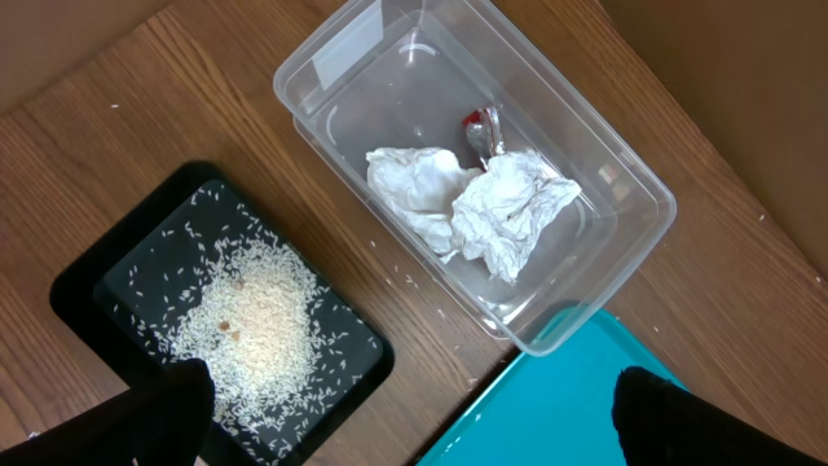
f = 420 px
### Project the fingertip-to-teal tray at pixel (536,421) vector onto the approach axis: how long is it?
Around 9 inches

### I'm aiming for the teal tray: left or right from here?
Right

